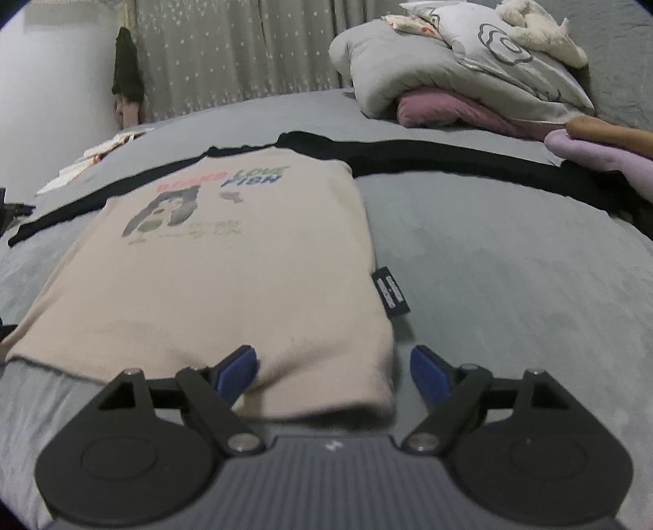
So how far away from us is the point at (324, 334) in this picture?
0.152 meters

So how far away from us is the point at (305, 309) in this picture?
0.176 meters

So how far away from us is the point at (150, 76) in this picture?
1.854 meters

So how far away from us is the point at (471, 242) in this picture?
0.225 meters

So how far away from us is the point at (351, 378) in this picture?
0.129 meters

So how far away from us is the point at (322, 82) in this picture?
2.082 meters

